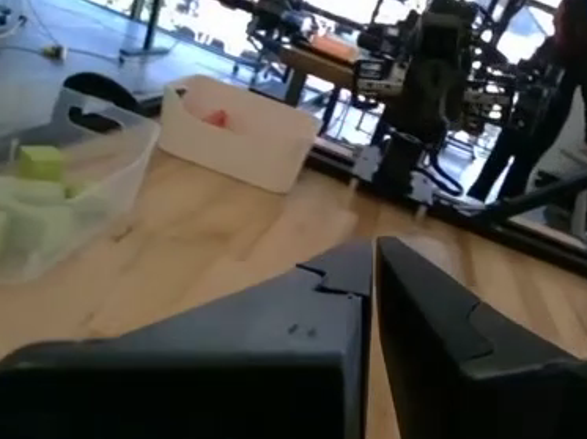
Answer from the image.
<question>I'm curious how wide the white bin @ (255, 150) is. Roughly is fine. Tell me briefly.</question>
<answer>Maybe 181 millimetres.</answer>
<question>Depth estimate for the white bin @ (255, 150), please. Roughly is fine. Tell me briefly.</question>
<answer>It's about 618 millimetres away.</answer>
